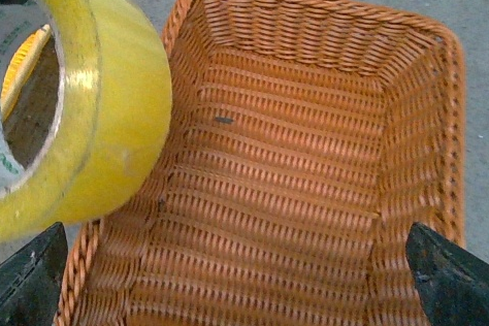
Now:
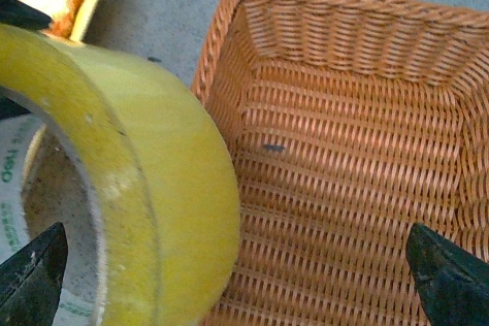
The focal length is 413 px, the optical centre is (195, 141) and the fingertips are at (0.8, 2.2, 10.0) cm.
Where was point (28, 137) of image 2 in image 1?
[10, 51]
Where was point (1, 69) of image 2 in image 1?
out of view
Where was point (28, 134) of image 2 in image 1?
[10, 48]
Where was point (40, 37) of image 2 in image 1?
out of view
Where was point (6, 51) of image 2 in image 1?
out of view
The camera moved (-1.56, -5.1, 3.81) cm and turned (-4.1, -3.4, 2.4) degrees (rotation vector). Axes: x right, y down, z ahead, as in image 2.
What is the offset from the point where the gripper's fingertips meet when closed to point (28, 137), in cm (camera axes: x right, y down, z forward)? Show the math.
Same point in image 1: (10, 51)
Lens distortion: small
With the camera's turn undone = (10, 51) rotated by (4.1, 3.4, -2.4) degrees = (32, 29)
Shift in y = 29 - 137 = -108 px
Pixels from centre = 29 - 141 = -112 px
Depth = (focal length × move down - pixels from centre × move ahead) / shift = (413 × (-5.1) - (-112) × 3.81) / (-108) = (-2106.3 - (-426.72)) / (-108) = -1679.58 / (-108) = 15.6 cm
Right of the camera = (x - centre x) × depth / focal length = (28 - 195) × 15.6 / 413 = -6.3 cm
Down from the camera = (y - centre y) × depth / focal length = (137 - 141) × 15.6 / 413 = -0.2 cm
Offset = (right, down, depth) - fingertips = (-6.3, -0.2, 15.6) - (0.8, 2.2, 10.0) = (-7.1, -2.4, 5.6) cm
Is that point where the fingertips would close? no
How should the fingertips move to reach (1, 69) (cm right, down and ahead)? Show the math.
Same point in image 1: out of view, so can't triangulate
Estimated depth ≈ 10.5 cm
Right of the camera = (x - centre x) × depth / focal length = (1 - 195) × 10.5 / 413 = -4.9 cm
Down from the camera = (y - centre y) × depth / focal length = (69 - 141) × 10.5 / 413 = -1.8 cm
Offset = (right, down, depth) - fingertips = (-4.9, -1.8, 10.5) - (0.8, 2.2, 10.0) = (-5.7, -4.0, 0.5) cm
Is that point where the fingertips would close? no
